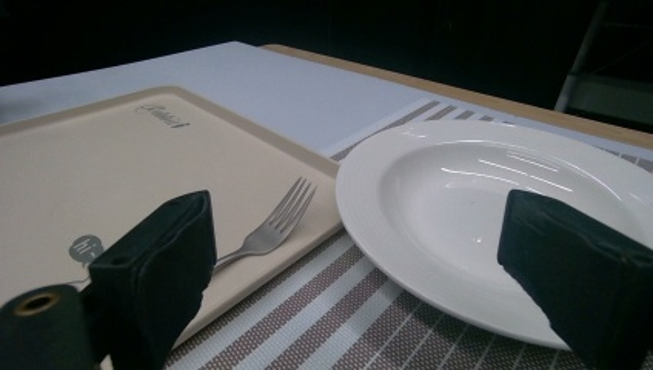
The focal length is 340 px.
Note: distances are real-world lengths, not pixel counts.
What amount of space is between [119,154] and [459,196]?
0.317 m

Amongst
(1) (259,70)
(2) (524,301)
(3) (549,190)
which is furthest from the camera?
(1) (259,70)

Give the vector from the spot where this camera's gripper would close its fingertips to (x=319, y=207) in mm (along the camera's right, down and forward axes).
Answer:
(-14, 11, 144)

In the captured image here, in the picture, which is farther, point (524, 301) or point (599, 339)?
point (524, 301)

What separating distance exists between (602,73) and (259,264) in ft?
6.061

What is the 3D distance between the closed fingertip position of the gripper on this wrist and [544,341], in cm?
9.7

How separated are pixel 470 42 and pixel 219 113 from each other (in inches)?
74.53

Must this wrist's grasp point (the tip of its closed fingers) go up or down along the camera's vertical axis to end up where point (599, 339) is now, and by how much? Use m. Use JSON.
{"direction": "down", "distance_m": 0.023}

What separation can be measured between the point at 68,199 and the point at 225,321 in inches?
7.47

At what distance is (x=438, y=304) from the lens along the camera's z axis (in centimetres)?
14.7

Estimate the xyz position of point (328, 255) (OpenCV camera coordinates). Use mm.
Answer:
(2, 46, 220)

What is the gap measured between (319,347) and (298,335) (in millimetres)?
13

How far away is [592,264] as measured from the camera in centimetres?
6.4

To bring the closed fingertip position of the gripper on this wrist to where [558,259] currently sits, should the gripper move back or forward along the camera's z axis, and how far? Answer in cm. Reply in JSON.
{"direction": "back", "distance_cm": 4.1}

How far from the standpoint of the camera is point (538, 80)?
172.2 centimetres

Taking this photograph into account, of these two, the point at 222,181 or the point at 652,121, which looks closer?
the point at 222,181

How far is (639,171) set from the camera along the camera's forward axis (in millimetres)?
229

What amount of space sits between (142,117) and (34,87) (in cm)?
25.8

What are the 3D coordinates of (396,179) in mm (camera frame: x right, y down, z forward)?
(53, -4, 254)

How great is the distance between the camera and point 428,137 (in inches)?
11.14

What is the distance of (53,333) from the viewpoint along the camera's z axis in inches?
1.94

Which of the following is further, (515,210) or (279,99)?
(279,99)

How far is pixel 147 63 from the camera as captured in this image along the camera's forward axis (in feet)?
1.976

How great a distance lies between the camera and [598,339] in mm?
63

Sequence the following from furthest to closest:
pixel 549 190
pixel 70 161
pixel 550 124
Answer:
pixel 550 124 → pixel 70 161 → pixel 549 190

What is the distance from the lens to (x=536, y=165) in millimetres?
260

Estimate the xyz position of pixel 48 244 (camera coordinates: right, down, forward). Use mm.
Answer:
(-191, 41, 229)
